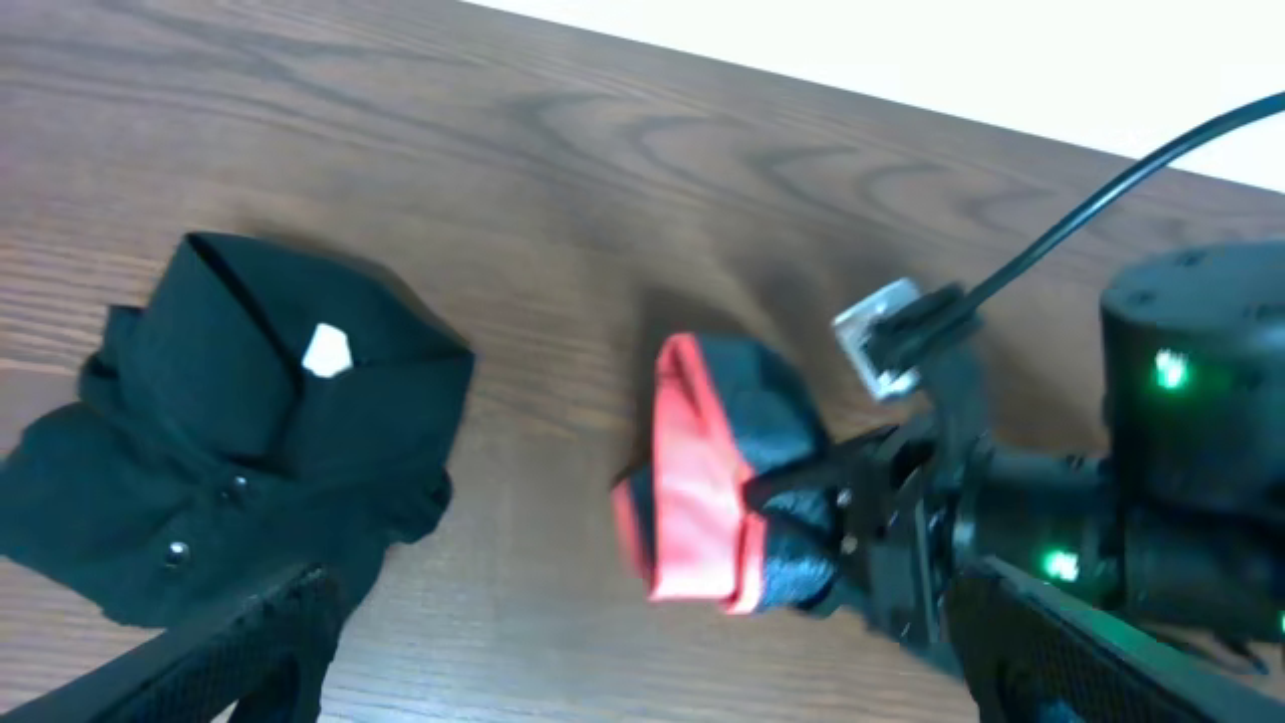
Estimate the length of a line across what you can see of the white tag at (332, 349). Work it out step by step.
Real size ≈ 3.1 cm
Edges: (320, 377), (341, 329)
Size in pixels = √((341 − 320)² + (377 − 329)²) = 52 px
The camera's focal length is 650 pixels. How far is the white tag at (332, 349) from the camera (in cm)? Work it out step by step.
Distance = focal length × real size ÷ size in pixels = 650 × 3.1 ÷ 52 = 38.8 cm
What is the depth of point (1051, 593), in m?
0.078
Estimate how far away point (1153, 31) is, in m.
0.519
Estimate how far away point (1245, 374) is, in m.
0.166
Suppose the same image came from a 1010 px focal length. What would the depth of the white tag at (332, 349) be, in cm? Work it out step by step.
Distance = focal length × real size ÷ size in pixels = 1010 × 3.1 ÷ 52 = 60.2 cm
